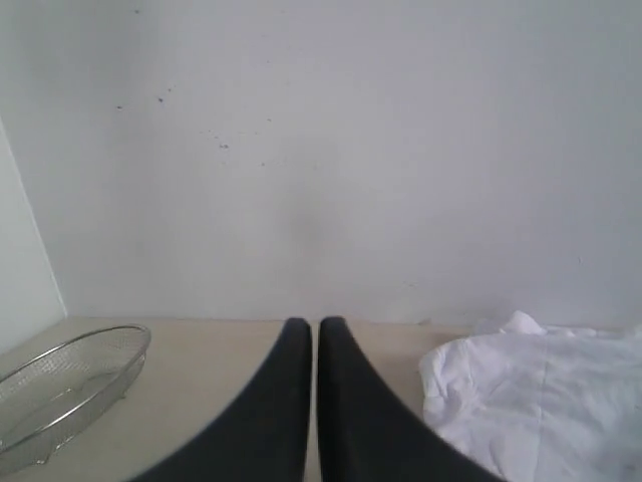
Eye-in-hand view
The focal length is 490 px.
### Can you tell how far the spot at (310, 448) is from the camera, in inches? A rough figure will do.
That's 4 in.

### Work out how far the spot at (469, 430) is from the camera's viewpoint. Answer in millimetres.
Roughly 475 mm.

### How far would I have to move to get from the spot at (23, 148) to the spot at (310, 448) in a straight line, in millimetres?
Close to 1089 mm.

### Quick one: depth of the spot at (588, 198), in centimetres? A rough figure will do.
Maybe 62 cm.

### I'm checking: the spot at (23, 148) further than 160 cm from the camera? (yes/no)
No

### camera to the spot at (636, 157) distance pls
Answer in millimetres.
About 588 mm.

